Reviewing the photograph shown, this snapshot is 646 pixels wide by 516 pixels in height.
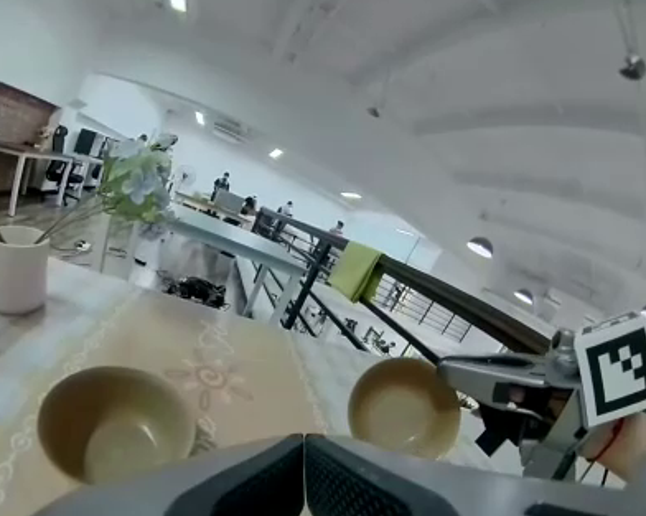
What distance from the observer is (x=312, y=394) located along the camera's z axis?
1.116 feet

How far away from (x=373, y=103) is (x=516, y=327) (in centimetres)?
408.1

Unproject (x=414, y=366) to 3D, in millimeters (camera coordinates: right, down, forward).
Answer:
(94, 105, 226)

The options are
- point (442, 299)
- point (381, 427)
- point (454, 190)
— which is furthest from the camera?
point (454, 190)

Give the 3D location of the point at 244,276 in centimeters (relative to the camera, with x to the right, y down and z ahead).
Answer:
(-95.7, 20.3, 296.3)

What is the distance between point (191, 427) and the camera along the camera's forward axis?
0.476 feet

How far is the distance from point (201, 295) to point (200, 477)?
203.8 cm

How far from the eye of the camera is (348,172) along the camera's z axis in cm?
412.0

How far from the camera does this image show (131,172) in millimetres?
250

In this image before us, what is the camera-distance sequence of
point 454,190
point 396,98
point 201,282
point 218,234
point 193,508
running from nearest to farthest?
point 193,508
point 218,234
point 201,282
point 396,98
point 454,190

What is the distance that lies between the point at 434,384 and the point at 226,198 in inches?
146.16

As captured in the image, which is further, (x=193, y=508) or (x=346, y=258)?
(x=346, y=258)

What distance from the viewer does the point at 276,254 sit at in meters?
1.515

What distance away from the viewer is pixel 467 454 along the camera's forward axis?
35.0 cm

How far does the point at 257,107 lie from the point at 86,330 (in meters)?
4.097

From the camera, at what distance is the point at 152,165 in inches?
10.32

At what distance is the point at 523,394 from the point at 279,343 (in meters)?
0.395

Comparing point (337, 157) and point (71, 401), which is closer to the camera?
point (71, 401)

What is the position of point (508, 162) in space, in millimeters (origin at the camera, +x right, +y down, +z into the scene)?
(2827, -1585, 3449)

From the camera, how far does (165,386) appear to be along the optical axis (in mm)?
168

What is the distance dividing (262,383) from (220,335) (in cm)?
12.0

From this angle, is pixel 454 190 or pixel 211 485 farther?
pixel 454 190

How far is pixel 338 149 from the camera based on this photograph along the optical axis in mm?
3970
